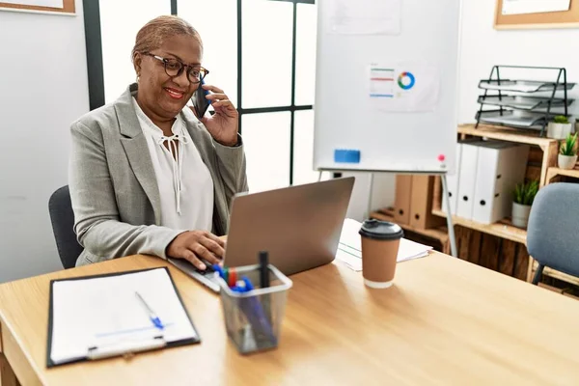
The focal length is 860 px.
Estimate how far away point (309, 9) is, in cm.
313.1
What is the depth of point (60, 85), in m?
2.345
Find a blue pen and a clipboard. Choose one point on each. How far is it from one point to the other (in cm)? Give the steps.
Blue pen: at (254, 311), depth: about 131.4 cm
Clipboard: at (122, 343), depth: about 129.6 cm
Offset across the image: about 20.5 cm
Depth offset = 131.4 - 129.6 = 1.8 cm
Distance = sqrt(offset across the image^2 + depth offset^2) = sqrt(20.5^2 + 1.8^2) = 20.6 cm
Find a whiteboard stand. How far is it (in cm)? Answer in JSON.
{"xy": [449, 217], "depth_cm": 254.2}
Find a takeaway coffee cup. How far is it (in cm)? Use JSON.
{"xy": [379, 252], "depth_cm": 152.1}
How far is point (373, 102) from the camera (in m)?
2.472
